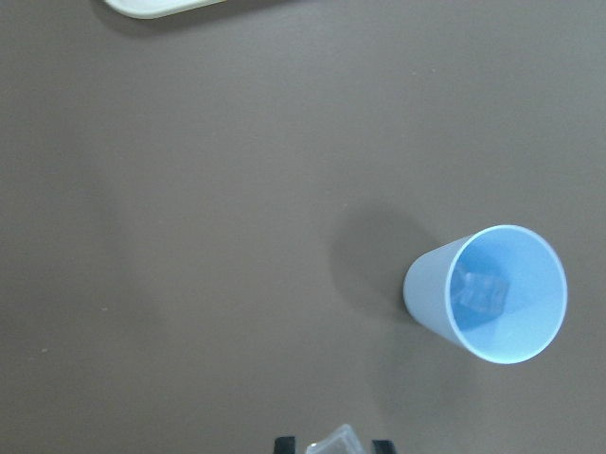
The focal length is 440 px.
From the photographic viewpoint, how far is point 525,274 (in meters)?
0.278

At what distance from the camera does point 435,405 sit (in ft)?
1.047

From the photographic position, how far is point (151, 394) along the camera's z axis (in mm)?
285

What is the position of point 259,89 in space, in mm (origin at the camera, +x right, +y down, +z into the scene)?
(-32, -102, 320)

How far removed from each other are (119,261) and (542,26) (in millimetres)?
385

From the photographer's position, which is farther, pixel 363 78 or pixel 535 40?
pixel 535 40

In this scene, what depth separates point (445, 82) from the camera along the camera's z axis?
1.143 ft

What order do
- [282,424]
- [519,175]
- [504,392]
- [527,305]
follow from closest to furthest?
[527,305], [282,424], [504,392], [519,175]

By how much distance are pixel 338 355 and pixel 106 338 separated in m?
0.155

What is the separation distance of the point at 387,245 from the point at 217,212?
12.6cm

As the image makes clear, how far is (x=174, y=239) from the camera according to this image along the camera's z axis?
298 mm

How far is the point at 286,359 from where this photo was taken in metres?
0.303

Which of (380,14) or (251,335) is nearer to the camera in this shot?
(251,335)

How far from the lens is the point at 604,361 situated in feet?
1.144

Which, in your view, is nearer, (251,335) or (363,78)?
(251,335)

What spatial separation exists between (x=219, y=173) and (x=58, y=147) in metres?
0.106

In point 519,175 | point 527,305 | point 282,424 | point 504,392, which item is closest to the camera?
point 527,305

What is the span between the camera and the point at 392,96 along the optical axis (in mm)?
339

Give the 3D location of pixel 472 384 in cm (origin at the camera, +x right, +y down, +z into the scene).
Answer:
(12.6, 11.5, 32.6)

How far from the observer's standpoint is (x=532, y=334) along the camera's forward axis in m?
0.264

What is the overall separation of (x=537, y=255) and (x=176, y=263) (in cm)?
22.9

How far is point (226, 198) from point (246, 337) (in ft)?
0.317

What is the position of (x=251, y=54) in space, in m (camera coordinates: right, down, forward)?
(-0.038, -0.128, 0.322)
